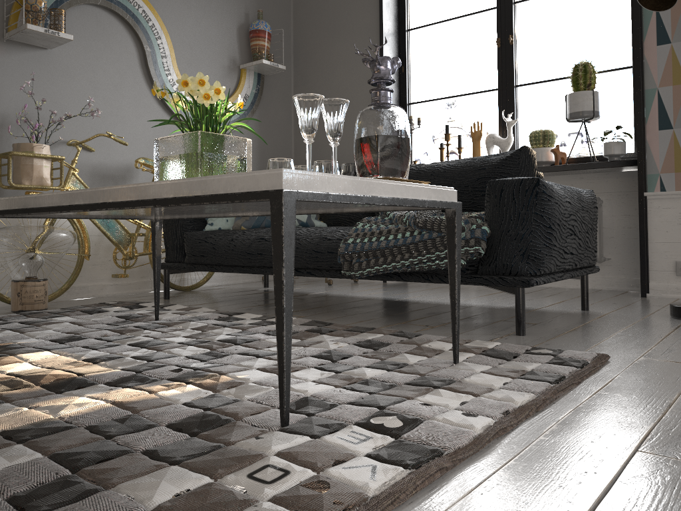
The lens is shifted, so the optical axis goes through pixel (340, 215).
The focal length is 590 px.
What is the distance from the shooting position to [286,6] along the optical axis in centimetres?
510

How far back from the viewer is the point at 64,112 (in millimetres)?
3543

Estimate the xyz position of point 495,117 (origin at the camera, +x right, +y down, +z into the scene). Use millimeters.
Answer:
(9646, -6100, 36705)

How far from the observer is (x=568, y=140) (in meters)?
33.9

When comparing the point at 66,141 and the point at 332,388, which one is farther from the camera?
the point at 66,141

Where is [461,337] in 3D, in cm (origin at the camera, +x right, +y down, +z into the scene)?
(44, 44, 212)

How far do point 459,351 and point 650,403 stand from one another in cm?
61

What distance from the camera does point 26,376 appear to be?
5.24 feet

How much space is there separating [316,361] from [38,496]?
0.93m

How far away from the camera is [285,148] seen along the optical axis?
16.6ft

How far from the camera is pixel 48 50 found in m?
3.48

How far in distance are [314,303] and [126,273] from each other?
4.20 feet

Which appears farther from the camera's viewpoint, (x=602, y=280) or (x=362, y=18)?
(x=362, y=18)

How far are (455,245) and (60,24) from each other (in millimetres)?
2759

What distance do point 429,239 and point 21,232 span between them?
191 centimetres

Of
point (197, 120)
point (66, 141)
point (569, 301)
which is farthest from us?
point (66, 141)

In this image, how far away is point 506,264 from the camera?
2.18 m

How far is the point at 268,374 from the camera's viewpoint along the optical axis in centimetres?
152

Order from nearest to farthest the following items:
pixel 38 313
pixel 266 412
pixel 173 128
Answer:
1. pixel 266 412
2. pixel 38 313
3. pixel 173 128

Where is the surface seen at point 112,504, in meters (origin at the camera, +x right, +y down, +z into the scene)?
(-0.30, 0.38, 0.78)

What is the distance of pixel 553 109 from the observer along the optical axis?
34.5 meters

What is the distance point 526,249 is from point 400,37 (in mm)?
2965

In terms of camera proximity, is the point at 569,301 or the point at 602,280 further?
the point at 602,280
